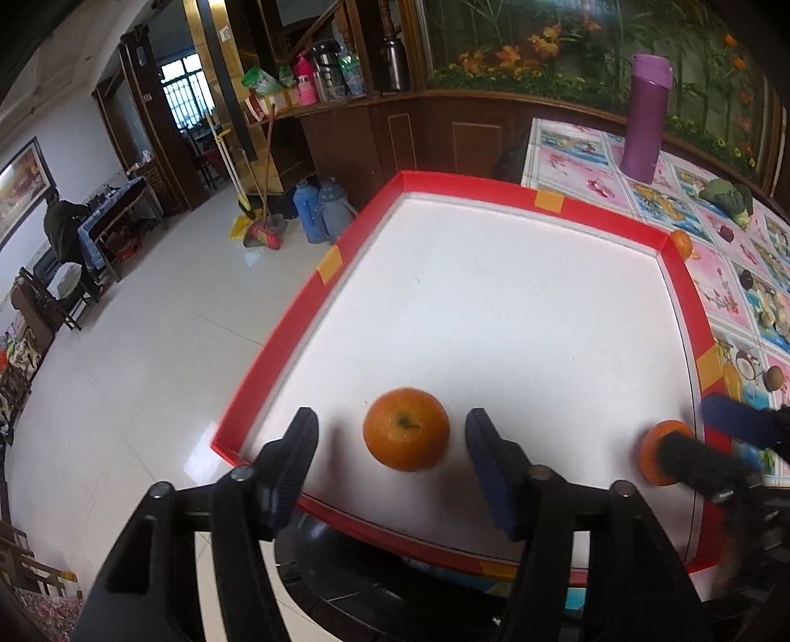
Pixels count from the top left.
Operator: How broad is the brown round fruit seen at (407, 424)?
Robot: 3.4 cm.
